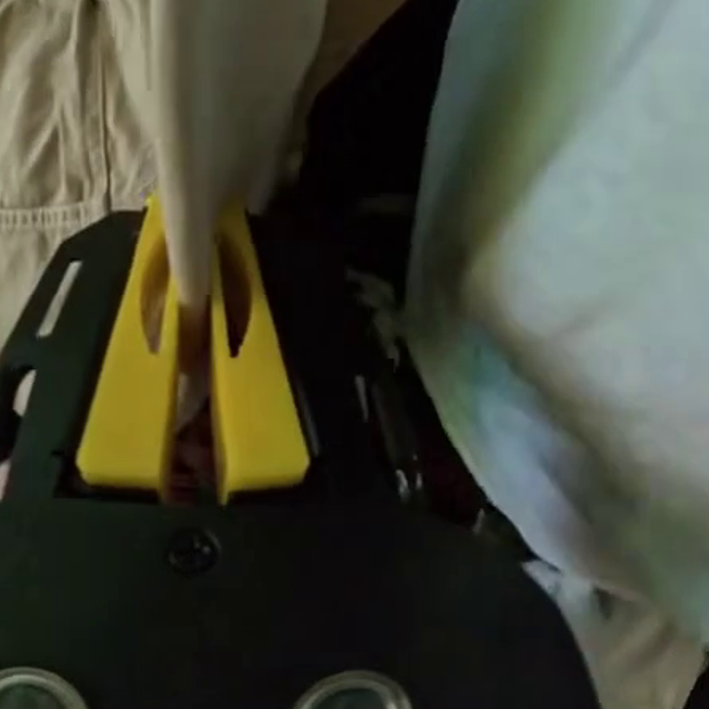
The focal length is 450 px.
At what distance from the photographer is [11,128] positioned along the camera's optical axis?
214 mm

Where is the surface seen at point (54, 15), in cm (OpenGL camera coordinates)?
(-20.2, 23.4, -20.2)

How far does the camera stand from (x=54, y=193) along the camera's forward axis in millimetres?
230

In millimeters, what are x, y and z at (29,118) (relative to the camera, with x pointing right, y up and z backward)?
(-214, 150, -215)

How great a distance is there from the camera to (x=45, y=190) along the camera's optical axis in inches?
8.99

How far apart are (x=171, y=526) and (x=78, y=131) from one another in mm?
279

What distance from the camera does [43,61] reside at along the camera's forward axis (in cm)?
20.8

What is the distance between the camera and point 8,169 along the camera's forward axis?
220 millimetres

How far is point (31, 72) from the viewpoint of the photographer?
208 millimetres

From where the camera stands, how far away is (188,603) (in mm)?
50

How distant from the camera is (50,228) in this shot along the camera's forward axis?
0.234 metres

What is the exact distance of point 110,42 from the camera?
0.215 metres

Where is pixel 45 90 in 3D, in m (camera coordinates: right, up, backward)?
(-0.203, 0.171, -0.213)
